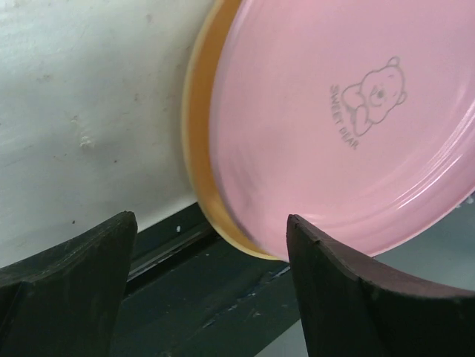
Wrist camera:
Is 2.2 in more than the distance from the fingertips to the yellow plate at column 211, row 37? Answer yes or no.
no

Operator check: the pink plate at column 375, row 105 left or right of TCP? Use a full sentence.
To bring the tool in line with the pink plate at column 375, row 105, nudge it right.

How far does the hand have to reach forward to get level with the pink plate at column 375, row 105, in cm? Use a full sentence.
Ignoring sideways offset, the pink plate at column 375, row 105 is ahead of the fingertips along the approach axis by 6.9 cm.

